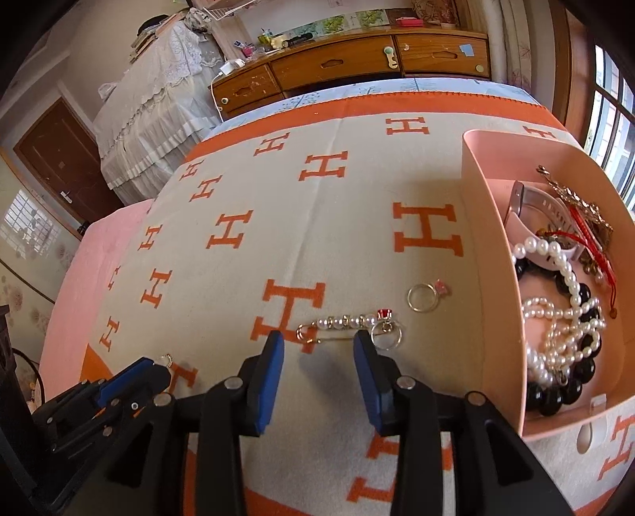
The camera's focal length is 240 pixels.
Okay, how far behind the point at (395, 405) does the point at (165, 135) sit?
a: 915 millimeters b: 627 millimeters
a
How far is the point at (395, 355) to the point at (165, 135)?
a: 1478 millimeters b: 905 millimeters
a
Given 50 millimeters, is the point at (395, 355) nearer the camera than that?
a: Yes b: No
b
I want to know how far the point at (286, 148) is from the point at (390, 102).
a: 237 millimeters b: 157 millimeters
b
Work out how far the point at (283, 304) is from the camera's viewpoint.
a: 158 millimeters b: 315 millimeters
a
